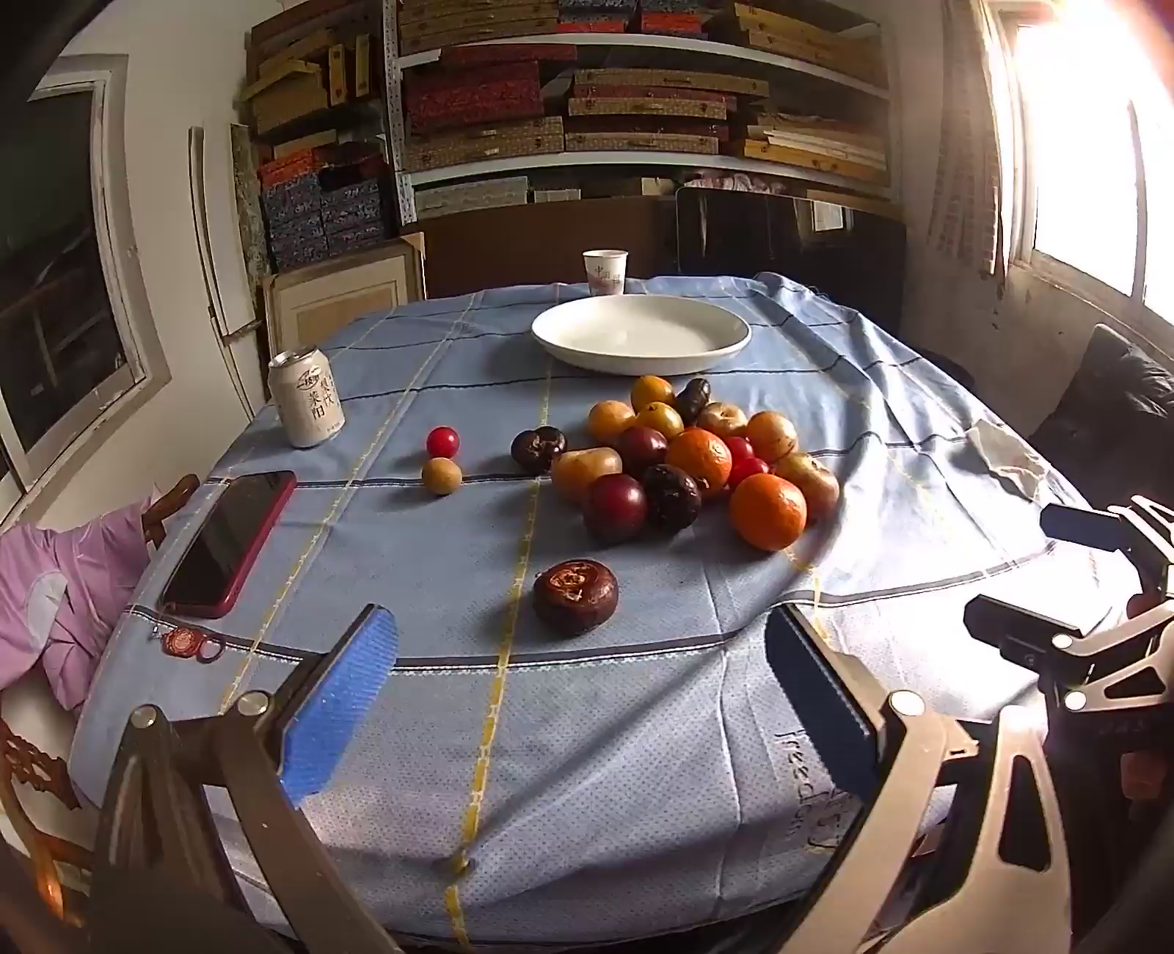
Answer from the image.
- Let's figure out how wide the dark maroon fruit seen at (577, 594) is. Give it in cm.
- 4.1 centimetres.
